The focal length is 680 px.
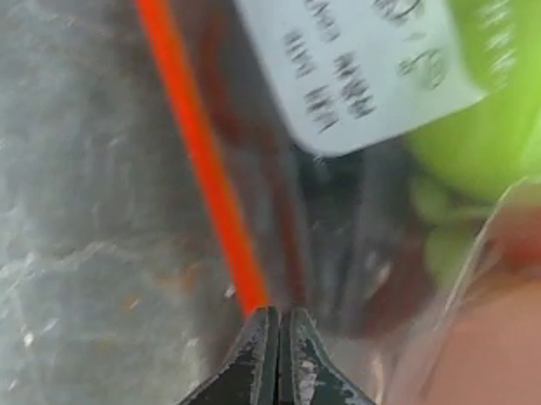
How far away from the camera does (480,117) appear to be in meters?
0.179

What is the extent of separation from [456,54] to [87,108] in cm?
12.5

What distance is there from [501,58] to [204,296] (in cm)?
13.7

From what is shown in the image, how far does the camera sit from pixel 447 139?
18.4 cm

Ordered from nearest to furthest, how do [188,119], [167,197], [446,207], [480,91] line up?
1. [480,91]
2. [446,207]
3. [188,119]
4. [167,197]

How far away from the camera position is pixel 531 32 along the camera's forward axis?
172 mm

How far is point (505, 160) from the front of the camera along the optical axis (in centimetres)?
18.1

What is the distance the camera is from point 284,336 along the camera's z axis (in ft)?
0.412

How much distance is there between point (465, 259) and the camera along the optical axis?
0.673 feet

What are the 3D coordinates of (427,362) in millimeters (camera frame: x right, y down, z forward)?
(51, 52, 216)

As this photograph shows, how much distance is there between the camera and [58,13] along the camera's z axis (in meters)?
0.229

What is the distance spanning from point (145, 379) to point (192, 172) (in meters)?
0.078

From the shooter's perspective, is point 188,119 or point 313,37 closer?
point 313,37

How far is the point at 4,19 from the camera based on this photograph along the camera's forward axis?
0.734 ft

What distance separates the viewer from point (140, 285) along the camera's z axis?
0.246 m

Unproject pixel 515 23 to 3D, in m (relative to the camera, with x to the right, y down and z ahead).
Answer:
(0.062, -0.045, 0.172)

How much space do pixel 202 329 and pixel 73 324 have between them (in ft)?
0.154

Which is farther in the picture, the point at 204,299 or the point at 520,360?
the point at 204,299

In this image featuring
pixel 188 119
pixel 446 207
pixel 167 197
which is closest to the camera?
pixel 446 207

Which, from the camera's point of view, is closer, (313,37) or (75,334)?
(313,37)

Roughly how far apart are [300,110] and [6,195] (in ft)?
0.352

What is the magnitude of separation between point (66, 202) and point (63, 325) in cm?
4.3

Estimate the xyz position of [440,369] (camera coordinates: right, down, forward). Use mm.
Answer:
(55, 54, 215)
